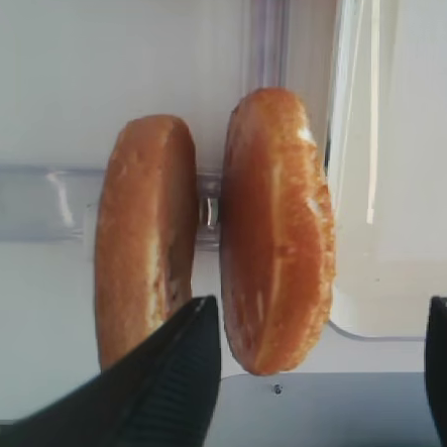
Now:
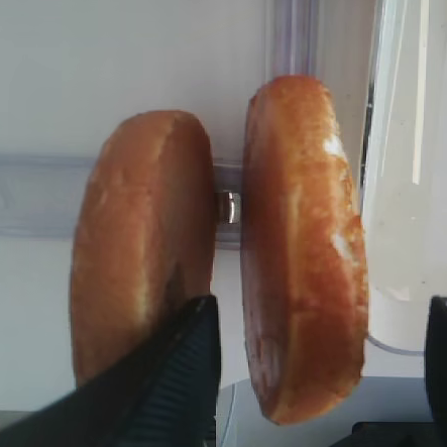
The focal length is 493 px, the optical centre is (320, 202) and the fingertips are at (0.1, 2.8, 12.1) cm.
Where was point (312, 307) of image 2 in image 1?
[291, 253]
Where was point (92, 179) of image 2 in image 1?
[112, 158]
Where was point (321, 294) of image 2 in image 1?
[298, 242]
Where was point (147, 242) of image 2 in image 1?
[159, 205]
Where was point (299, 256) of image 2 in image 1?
[280, 214]
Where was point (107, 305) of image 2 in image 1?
[126, 253]
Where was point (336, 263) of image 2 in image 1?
[309, 218]
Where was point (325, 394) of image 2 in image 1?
[301, 329]
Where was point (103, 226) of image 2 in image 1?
[124, 191]
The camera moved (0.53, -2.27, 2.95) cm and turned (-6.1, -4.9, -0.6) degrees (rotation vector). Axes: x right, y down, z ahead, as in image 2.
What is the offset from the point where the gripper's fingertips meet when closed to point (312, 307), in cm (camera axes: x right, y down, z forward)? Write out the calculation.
Match in image 1: (291, 253)
Lens distortion: small
Without the rotation = (291, 253) rotated by (6.1, 4.9, 0.6) degrees = (333, 200)
Shift in y = 200 - 307 = -107 px
Pixels from centre = 200 - 202 = -2 px
Depth = (focal length * move down - pixels from centre * move ahead) / shift = (493 * (-2.27) - (-2) * 2.95) / (-107) = (-1119.11 - (-5.9)) / (-107) = -1113.21 / (-107) = 10.4 cm
Right of the camera = (x - centre x) * depth / focal length = (312 - 320) * 10.4 / 493 = -0.2 cm
Down from the camera = (y - centre y) * depth / focal length = (307 - 202) * 10.4 / 493 = 2.2 cm
From the fingertips = (right, down, depth) - fingertips = (-0.2, 2.2, 10.4) - (0.1, 2.8, 12.1) = (-0.3, -0.6, -1.7) cm
Is that point where the fingertips would close? maybe
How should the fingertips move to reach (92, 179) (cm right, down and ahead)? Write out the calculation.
Match in image 1: (112, 158)
Lens distortion: small
Without the rotation = (112, 158) rotated by (6.1, 4.9, 0.6) degrees = (158, 105)
Shift in y = 105 - 179 = -74 px
Pixels from centre = 105 - 202 = -97 px
Depth = (focal length * move down - pixels from centre * move ahead) / shift = (493 * (-2.27) - (-97) * 2.95) / (-74) = (-1119.11 - (-286.15)) / (-74) = -832.96 / (-74) = 11.3 cm
Right of the camera = (x - centre x) * depth / focal length = (92 - 320) * 11.3 / 493 = -5.2 cm
Down from the camera = (y - centre y) * depth / focal length = (179 - 202) * 11.3 / 493 = -0.5 cm
From the fingertips = (right, down, depth) - fingertips = (-5.2, -0.5, 11.3) - (0.1, 2.8, 12.1) = (-5.3, -3.3, -0.8) cm
Is that point where the fingertips would close? no
